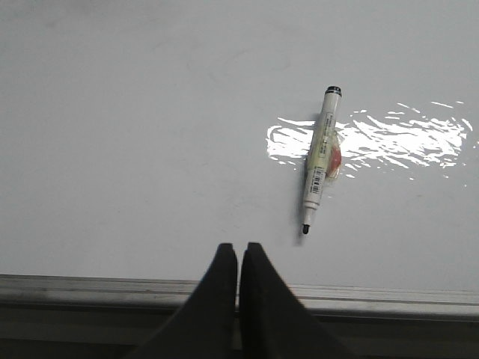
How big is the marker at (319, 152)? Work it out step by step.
Actual size ~ 13.5 cm
Edges: (302, 228), (335, 86)
Size in the image = sqrt((335 - 302)**2 + (228 - 86)**2) = 146 px
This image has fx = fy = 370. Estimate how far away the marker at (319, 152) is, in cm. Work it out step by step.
Distance from the camera = focal length * actual size / size in the image = 370 * 13.5 / 146 = 34.2 cm
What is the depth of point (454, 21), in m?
0.414
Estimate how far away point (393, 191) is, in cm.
33.2
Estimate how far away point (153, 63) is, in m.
0.390
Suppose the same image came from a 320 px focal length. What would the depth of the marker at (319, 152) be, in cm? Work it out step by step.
Distance from the camera = focal length * actual size / size in the image = 320 * 13.5 / 146 = 29.6 cm
